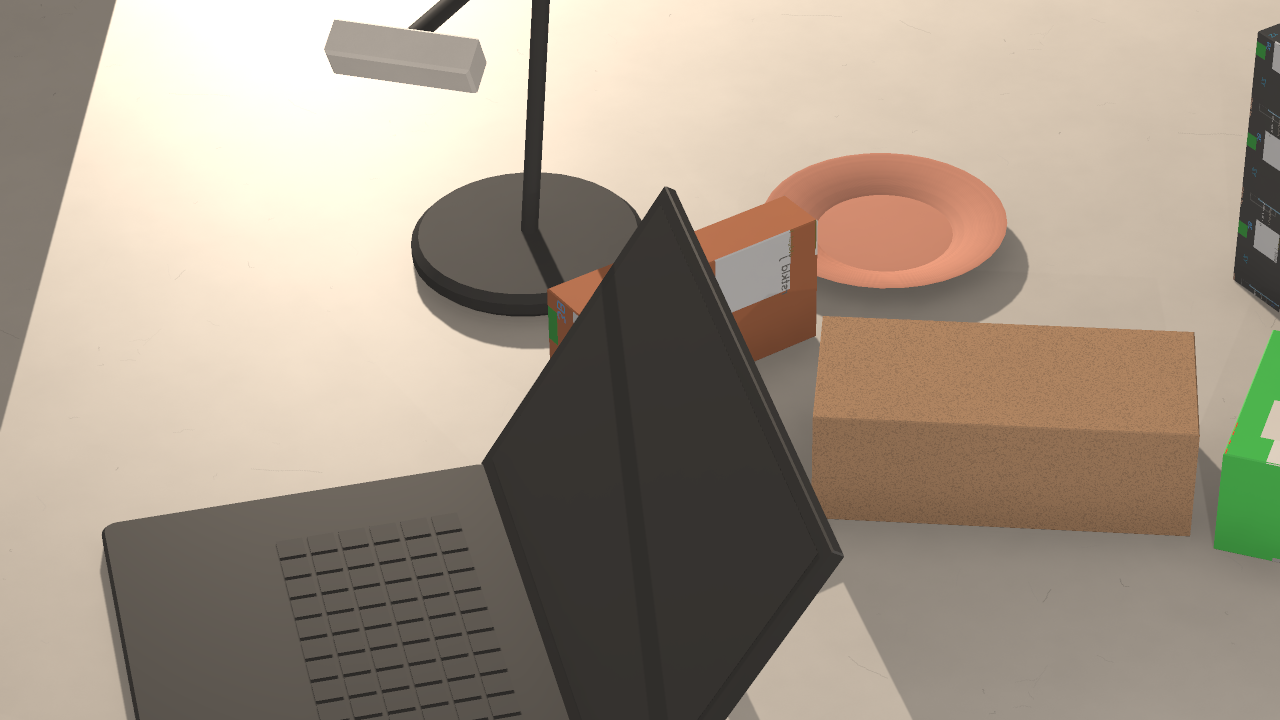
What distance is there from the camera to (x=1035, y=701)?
1.977 meters

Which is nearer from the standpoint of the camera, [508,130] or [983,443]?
[983,443]

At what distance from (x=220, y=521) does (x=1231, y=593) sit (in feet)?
1.994

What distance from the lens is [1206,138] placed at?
8.066 ft

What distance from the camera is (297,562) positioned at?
2070mm

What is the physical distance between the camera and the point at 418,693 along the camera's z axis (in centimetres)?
197.2

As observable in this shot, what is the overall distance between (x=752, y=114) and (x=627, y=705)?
27.59 inches

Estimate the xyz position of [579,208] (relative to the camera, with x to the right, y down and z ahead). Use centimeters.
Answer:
(-4.1, -10.3, 236.7)

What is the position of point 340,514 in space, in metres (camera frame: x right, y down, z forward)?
(-0.182, 0.094, 2.108)

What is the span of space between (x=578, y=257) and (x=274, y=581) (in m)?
0.373

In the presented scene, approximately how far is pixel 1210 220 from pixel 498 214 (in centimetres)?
48.7

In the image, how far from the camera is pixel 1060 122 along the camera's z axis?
2479 mm

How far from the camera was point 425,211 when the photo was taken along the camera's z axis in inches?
93.50

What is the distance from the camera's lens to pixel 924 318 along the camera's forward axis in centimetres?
228.5

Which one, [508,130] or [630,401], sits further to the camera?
[508,130]

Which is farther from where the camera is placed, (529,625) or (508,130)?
(508,130)

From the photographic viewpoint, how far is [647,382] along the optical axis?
78.82 inches
